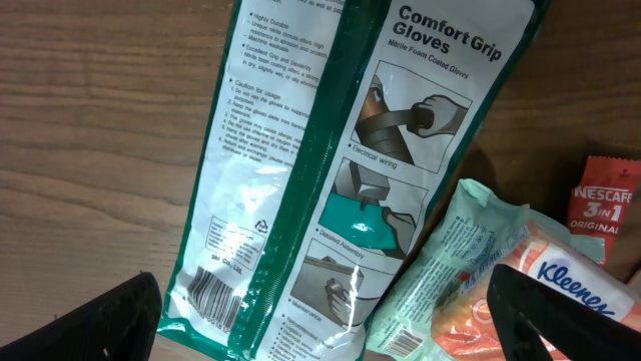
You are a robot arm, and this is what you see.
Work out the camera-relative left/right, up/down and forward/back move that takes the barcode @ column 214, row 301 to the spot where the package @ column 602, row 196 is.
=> Right by 0.208 meters, up by 0.067 meters, back by 0.039 meters
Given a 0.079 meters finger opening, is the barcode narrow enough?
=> Yes
